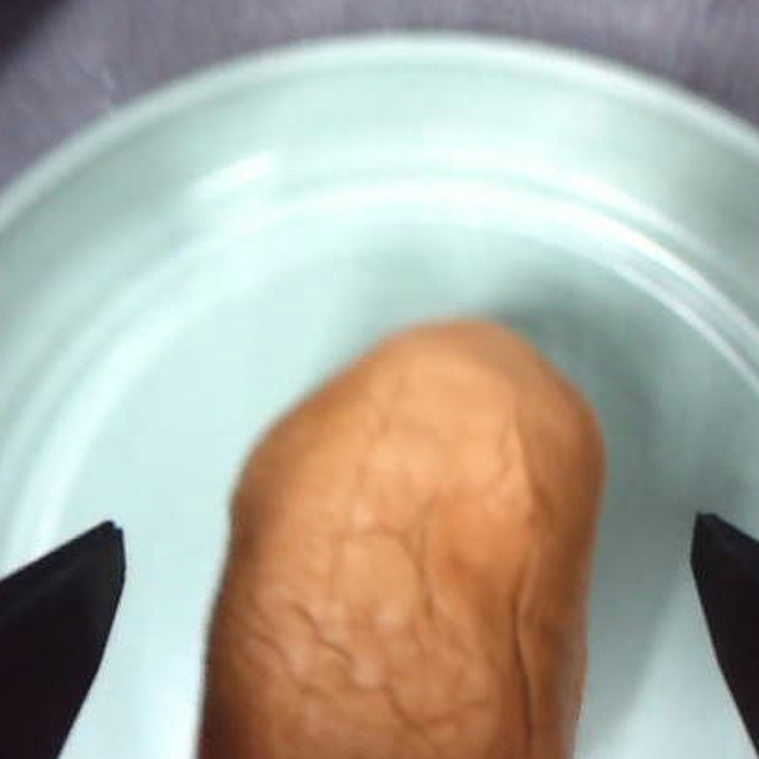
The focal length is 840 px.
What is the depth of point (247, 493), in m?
0.111
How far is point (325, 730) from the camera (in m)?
0.097
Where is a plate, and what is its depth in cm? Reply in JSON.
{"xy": [88, 366], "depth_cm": 16.2}
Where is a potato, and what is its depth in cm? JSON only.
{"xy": [396, 646], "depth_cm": 9.7}
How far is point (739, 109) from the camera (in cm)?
15.8
